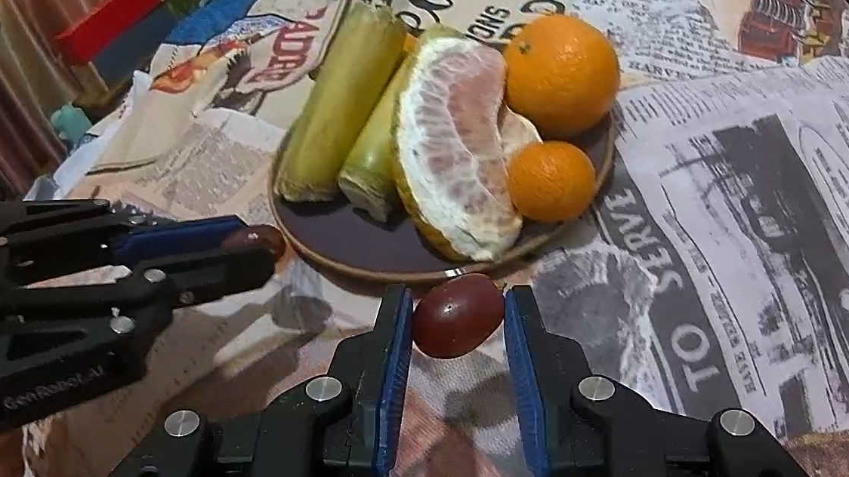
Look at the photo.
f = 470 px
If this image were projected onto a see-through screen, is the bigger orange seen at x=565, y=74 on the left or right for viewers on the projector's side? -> Right.
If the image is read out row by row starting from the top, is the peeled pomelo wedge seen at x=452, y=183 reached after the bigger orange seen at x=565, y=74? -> Yes.
